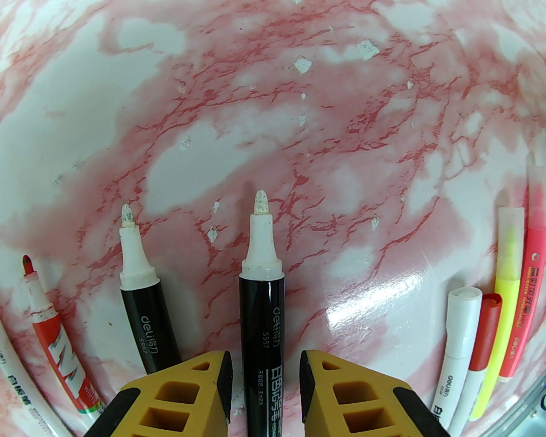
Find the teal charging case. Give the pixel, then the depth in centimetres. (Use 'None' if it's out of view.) None
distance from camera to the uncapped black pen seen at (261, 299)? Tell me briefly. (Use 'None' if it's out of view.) Approximately 8.5 cm.
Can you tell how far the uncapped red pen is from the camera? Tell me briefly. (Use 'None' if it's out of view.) Maybe 8.3 cm.
